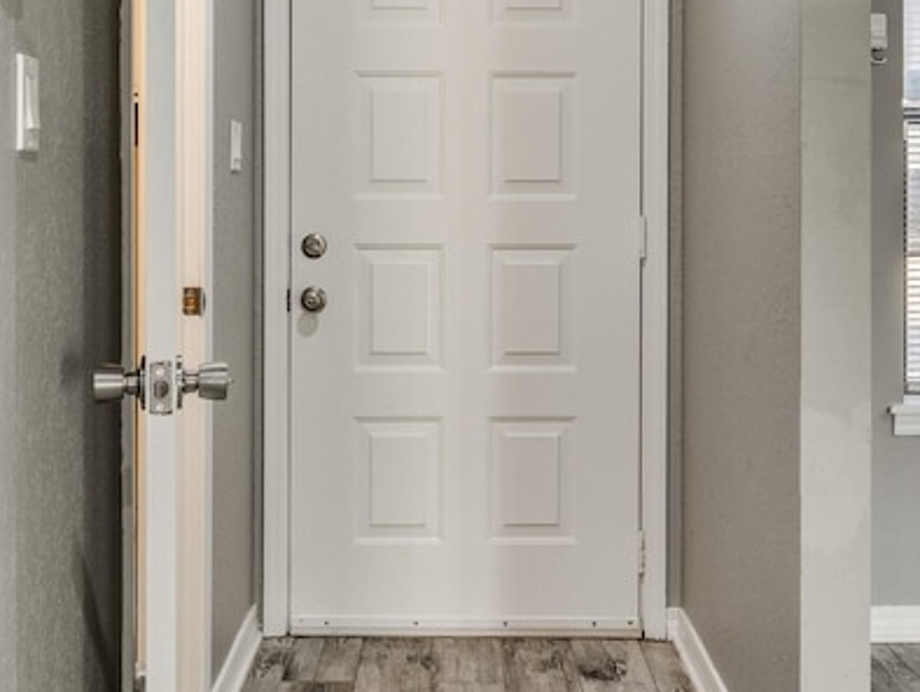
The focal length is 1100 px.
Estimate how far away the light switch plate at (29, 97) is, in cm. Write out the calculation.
Edges: (27, 54), (28, 154)
True size ≈ 11.2 cm
Size in pixels = √((28 − 27)² + (154 − 54)²) = 100 px
Distance from the camera = focal length × true size ÷ size in pixels = 1100 × 11.2 ÷ 100 = 123.2 cm
